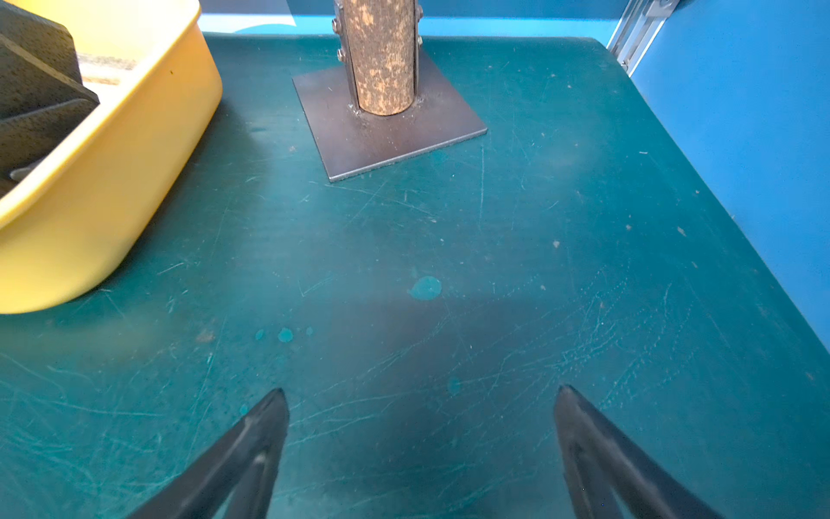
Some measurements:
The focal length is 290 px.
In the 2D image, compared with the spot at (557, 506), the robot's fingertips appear higher.
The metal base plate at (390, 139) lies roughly 8.6 in from the fingertips.
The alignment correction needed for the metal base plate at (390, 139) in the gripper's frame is 1.1 in to the left and 2.2 in up.
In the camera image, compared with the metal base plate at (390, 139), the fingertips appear lower.
